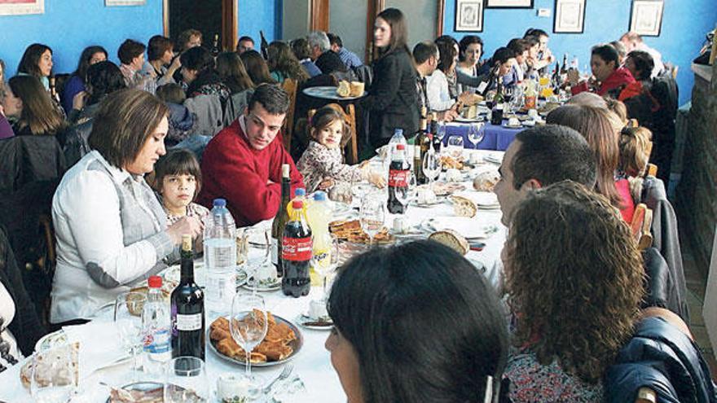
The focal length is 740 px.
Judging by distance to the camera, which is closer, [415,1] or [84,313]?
[84,313]

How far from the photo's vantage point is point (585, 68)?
9.24 meters

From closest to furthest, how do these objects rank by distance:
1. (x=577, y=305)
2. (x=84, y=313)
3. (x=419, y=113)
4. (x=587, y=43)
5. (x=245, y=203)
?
(x=577, y=305) < (x=84, y=313) < (x=245, y=203) < (x=419, y=113) < (x=587, y=43)

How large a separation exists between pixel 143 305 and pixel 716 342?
2.95m

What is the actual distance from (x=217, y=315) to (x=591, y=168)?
3.95ft

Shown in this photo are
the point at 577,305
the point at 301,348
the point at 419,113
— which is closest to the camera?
the point at 577,305

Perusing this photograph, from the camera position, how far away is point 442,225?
2.79 meters

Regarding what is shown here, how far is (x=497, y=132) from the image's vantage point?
5129 mm

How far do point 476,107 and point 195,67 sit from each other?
2282mm

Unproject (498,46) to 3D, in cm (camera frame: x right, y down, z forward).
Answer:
(192, -213, 1023)

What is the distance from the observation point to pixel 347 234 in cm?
262

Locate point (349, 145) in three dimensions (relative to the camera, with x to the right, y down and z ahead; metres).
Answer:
(-0.06, -0.38, 5.04)

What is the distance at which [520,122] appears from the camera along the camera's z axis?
5.43 meters

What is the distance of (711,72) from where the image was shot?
5.48 m

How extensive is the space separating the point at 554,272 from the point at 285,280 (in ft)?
2.98

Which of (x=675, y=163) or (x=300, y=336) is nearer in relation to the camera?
(x=300, y=336)

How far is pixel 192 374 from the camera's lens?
1417mm

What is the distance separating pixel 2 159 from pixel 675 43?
8.54 meters

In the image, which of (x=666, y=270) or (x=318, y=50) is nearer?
(x=666, y=270)

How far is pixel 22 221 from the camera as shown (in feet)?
7.57

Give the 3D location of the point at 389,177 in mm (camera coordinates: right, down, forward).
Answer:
(126, -95, 2988)

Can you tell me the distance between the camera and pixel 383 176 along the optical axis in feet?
11.3

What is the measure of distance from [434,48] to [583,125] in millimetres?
3250
